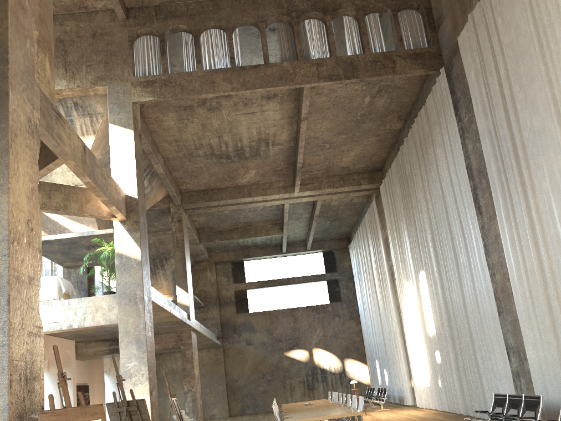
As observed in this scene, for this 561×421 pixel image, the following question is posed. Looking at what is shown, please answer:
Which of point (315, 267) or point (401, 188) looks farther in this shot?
point (315, 267)

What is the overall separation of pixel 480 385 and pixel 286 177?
35.7ft

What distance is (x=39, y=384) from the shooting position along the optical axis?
4.40m

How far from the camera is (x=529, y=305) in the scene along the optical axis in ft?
29.9

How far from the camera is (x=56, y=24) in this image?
44.1ft

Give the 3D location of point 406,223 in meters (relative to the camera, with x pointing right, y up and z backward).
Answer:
(4.28, -0.44, -16.63)

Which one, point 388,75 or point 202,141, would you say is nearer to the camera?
point 388,75

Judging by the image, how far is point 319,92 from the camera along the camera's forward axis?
1436 cm

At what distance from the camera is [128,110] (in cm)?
1262

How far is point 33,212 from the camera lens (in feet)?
16.1

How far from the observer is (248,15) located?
44.5 feet

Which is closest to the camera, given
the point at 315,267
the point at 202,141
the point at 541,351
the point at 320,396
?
the point at 541,351

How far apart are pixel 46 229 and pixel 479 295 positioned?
1187cm

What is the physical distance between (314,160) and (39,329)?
575 inches

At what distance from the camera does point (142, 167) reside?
41.8 ft

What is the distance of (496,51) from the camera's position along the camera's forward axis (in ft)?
33.1

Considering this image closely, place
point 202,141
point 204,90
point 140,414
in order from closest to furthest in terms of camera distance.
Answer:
1. point 140,414
2. point 204,90
3. point 202,141

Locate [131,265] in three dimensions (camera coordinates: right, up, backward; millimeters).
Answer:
(-3476, -1274, -11259)

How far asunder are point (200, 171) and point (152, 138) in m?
2.93

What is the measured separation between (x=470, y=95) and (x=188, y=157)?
30.5 feet

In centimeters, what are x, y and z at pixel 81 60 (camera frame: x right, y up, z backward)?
(-509, 378, -1309)

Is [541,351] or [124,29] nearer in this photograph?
[541,351]

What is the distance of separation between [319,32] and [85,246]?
9.02 m
